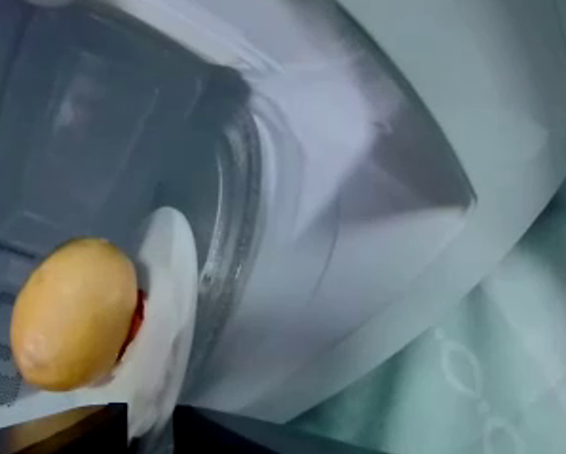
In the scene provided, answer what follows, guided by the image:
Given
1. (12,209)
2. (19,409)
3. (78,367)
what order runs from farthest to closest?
(12,209), (19,409), (78,367)

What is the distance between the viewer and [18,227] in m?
0.23

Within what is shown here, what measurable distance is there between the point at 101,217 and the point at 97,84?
14.4 centimetres

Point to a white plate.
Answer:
[168, 301]

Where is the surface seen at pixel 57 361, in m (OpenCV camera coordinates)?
(-0.098, 0.063, 0.094)

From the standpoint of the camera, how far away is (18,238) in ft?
0.78

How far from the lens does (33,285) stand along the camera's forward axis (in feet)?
0.32

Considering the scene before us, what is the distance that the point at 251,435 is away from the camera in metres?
0.07

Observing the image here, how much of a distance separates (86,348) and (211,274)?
2.73 inches

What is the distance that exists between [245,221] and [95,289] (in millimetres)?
74

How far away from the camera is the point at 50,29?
163 millimetres

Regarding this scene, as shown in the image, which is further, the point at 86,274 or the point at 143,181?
the point at 143,181

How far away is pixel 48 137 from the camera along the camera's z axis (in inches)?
8.20

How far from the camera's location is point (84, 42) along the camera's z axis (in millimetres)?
185

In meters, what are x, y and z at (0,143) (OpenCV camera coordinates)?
(-0.257, -0.095, 0.184)

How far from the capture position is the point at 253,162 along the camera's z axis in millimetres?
125

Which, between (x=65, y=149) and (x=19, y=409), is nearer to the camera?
(x=19, y=409)
